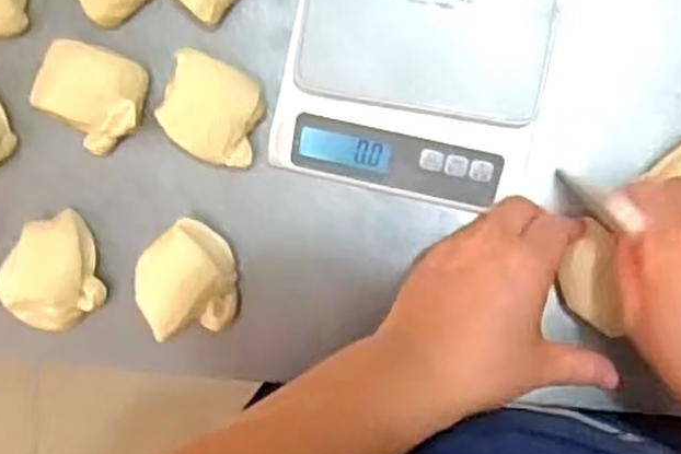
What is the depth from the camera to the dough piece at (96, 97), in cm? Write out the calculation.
Edge pixels: (36, 74), (140, 118)
Real size across the line of sight ~ 6.7 cm
Size in pixels = sqrt((140 - 36)**2 + (118 - 74)**2) = 113 px
Focal length ~ 860 px
Distance from the camera = focal length * real size / size in pixels = 860 * 6.7 / 113 = 51.0 cm
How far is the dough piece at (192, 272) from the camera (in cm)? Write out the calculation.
Edge pixels: (182, 218), (181, 331)
Real size across the line of sight ~ 6.8 cm
Size in pixels = sqrt((182 - 181)**2 + (331 - 218)**2) = 113 px
Distance from the camera = focal length * real size / size in pixels = 860 * 6.8 / 113 = 51.8 cm
